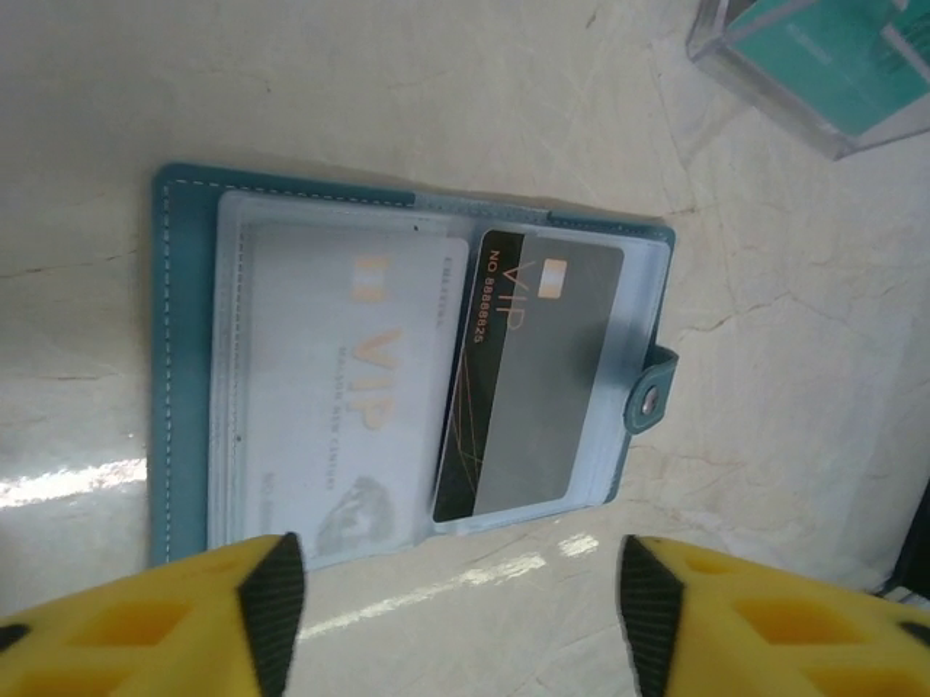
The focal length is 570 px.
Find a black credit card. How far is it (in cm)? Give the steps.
Position in the image: (544, 294)
Edges: (503, 509), (554, 239)
Size in pixels = sqrt((554 - 503)^2 + (509 - 239)^2) = 275 px
Real size ≈ 8.5 cm
Depth = focal length * real size / size in pixels = 570 * 8.5 / 275 = 17.6 cm
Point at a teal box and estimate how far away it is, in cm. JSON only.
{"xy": [837, 68], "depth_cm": 18.2}
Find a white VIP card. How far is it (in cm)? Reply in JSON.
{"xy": [350, 311], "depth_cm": 13.3}
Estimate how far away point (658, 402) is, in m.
0.183
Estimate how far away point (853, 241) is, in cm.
26.3
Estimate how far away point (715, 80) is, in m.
0.185
